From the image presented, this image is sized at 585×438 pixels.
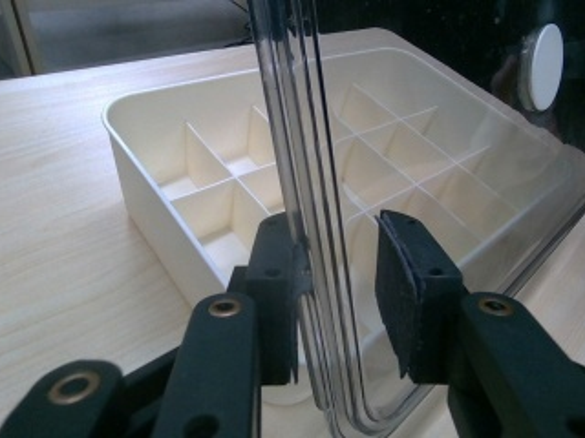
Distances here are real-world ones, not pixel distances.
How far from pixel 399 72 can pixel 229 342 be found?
0.118 meters

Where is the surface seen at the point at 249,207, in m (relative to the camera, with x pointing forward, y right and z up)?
(0.252, -0.027, 0.008)

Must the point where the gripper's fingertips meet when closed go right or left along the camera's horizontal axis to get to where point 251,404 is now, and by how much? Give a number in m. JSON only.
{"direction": "left", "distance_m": 0.017}

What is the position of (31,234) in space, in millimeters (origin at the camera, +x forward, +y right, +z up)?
(251, -164, -10)

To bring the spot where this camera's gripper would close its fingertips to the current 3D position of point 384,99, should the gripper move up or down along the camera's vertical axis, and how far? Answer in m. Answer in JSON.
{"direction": "up", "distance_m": 0.048}

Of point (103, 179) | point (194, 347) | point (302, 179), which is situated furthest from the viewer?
point (103, 179)

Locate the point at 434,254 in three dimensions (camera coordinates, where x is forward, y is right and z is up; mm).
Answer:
(83, 30, -8)

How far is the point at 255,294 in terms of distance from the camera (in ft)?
0.250

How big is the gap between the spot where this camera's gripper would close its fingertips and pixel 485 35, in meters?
0.132

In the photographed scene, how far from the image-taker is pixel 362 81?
0.411ft

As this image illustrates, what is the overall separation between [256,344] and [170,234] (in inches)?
6.13

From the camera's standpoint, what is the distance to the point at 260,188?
27.9 centimetres

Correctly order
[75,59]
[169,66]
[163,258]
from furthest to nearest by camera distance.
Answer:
[75,59]
[169,66]
[163,258]

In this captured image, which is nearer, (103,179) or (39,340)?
(39,340)

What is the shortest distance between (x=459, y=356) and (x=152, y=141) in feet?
0.808

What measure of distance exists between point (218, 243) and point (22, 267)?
11.5 centimetres

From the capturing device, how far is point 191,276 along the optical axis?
0.691 feet

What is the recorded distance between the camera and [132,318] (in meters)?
0.229

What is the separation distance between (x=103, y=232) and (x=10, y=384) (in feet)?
0.326

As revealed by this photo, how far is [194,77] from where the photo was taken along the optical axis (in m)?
0.410

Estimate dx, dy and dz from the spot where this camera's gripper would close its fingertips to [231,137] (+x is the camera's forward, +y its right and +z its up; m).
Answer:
(0.201, -0.060, 0.072)

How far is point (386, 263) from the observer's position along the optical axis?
93mm

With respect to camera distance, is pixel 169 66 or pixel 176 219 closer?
pixel 176 219

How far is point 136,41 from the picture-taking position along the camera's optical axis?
5.255ft

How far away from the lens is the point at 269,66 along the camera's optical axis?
0.249 ft

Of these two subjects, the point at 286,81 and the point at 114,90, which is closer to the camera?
the point at 286,81

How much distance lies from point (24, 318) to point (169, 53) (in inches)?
62.87
